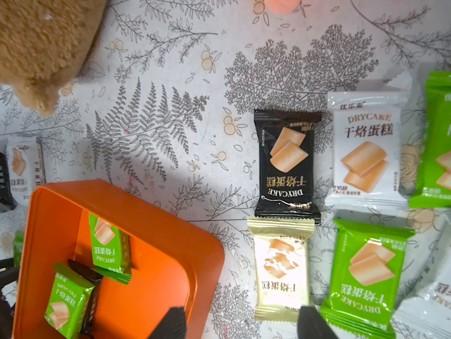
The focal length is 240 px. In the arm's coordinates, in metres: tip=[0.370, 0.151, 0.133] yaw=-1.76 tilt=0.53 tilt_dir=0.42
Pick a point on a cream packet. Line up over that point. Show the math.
Cream packet: pixel (279, 270)
Spot straight below the gripper: (281, 249)
Gap right in the picture ≈ -0.002 m
Gap up in the picture ≈ -0.017 m
Picture right, in the arm's axes = (cos(yaw), sin(yaw)) = (cos(-1.76), sin(-1.76)) = (-0.188, -0.982)
Picture up, in the arm's axes = (-sin(yaw), cos(yaw)) = (0.982, -0.188)
Move = gap right * picture right + gap up * picture up = -0.002 * (-0.188, -0.982) + (-0.017) * (0.982, -0.188) = (-0.016, 0.005) m
Target = tip + move = (0.370, 0.151) + (-0.016, 0.005) = (0.354, 0.156) m
Length of the move = sqrt((-0.016)^2 + 0.005^2) = 0.017 m
Lined up already (within 0.02 m)? 0.017 < 0.02, so yes
